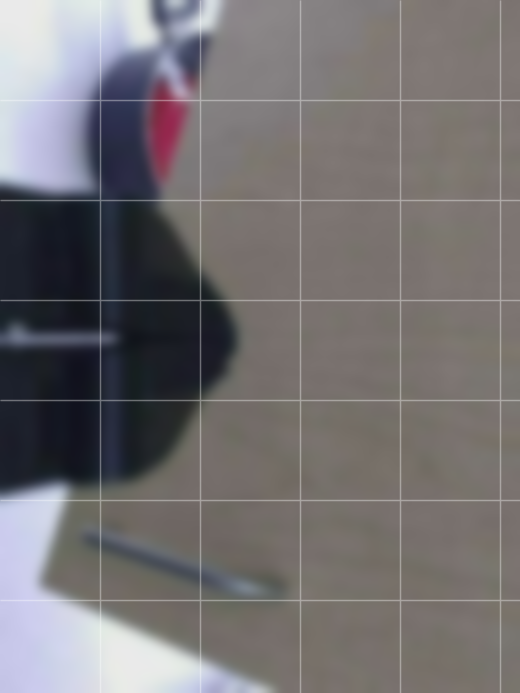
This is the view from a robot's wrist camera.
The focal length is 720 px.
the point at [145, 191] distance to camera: 79 centimetres
